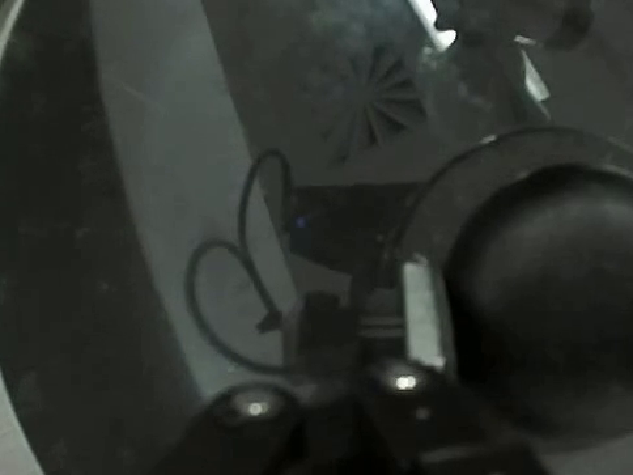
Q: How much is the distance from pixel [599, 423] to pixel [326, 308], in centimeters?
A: My estimate is 7.3 cm.
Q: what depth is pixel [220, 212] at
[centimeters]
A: I'd estimate 21.5 cm.
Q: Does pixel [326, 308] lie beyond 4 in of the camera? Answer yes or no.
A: yes
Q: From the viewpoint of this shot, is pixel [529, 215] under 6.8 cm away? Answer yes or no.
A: no
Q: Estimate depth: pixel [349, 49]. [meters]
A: Looks like 0.212 m.
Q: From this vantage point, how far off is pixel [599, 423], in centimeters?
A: Looks like 16.0 cm.
